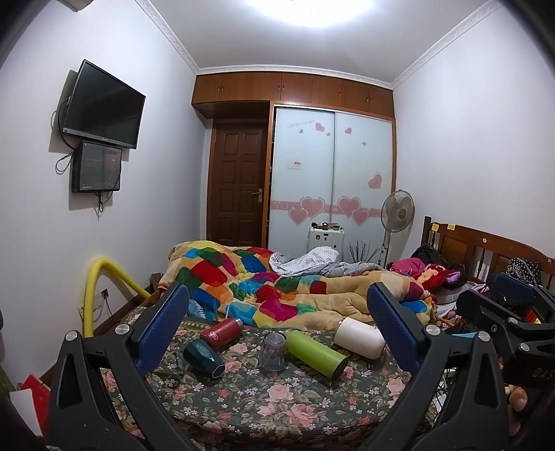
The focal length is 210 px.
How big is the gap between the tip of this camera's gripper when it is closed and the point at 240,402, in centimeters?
39.8

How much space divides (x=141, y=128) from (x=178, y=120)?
734 millimetres

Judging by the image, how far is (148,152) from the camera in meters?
1.57

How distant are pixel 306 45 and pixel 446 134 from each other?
161.4 cm

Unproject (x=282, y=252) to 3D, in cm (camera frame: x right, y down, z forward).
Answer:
(4.9, 33.1, 250.0)

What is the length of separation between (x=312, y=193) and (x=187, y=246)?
1.60 metres

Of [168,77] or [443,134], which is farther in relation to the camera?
[168,77]

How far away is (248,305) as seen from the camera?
86.9cm

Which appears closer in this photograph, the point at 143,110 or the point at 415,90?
the point at 143,110

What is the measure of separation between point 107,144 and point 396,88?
3082 millimetres

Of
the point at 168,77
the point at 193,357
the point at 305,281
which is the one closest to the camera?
the point at 193,357

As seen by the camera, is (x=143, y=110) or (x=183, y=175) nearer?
(x=143, y=110)

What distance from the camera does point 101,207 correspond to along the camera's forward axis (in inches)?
41.68

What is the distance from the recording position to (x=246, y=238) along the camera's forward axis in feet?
10.24

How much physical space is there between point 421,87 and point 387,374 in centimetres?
242.7

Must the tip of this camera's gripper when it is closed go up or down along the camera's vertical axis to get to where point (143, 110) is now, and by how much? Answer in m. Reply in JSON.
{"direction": "up", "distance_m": 0.982}

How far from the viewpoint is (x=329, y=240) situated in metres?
2.11

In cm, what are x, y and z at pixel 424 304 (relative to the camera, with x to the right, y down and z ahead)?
(69.4, 38.4, 78.4)

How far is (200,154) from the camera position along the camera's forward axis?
2.85 metres

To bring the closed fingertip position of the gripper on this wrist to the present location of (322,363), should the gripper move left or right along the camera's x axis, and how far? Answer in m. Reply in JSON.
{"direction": "right", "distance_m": 0.102}

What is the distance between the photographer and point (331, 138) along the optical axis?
7.564ft

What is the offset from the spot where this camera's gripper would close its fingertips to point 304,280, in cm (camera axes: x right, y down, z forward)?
(13.4, 26.0, 94.2)

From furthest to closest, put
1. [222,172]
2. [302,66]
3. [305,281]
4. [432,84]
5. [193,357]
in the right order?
[222,172] > [302,66] > [432,84] > [305,281] > [193,357]

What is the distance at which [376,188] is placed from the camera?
2.36 m

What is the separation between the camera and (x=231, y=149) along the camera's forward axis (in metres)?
2.96

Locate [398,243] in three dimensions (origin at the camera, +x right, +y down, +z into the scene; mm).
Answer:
(1417, 227, 2237)

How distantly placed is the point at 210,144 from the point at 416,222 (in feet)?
9.55
